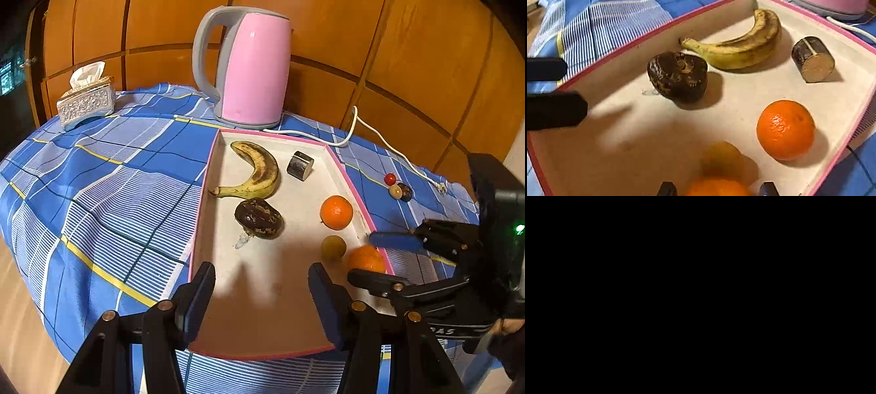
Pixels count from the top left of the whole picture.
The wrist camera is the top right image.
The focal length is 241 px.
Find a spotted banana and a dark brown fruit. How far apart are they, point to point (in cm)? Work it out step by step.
Spotted banana: at (742, 43), depth ≈ 20.4 cm
Dark brown fruit: at (678, 76), depth ≈ 17.3 cm
Offset in the image plane ≈ 6.3 cm
Depth offset = 20.4 − 17.3 = 3.1 cm
Straight-line distance = √(offset in the image plane² + depth offset²) = √(6.3² + 3.1²) = 7.0 cm
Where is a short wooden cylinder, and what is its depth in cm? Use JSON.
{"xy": [813, 58], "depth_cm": 18.9}
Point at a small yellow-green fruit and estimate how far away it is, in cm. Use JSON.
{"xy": [722, 158], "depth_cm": 14.1}
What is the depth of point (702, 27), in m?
0.25
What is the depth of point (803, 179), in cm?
15.3
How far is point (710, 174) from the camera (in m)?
0.14
